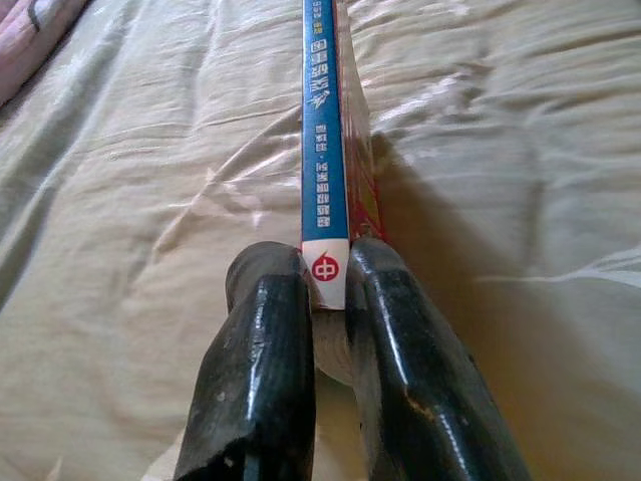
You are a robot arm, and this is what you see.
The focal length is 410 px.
Q1. Distance from the surface at (332, 151) to the surface at (606, 390), in cm?
A1. 15.4 cm

Q2. What distance separates the surface at (62, 62) from the camera, in cm?
A2. 55.6 cm

Q3. Camera-to-surface at (107, 100) range, in cm?
A3. 46.1 cm

Q4. Estimate how far the surface at (62, 62) lies from the surface at (560, 253) in the physical scene. [cm]
A4. 65.4 cm

Q5. Judging from the image, how far is the surface at (37, 327) from the surface at (107, 100), in cm?
A5. 28.4 cm

Q6. Depth to the surface at (189, 290), please. [cm]
A6. 27.1 cm

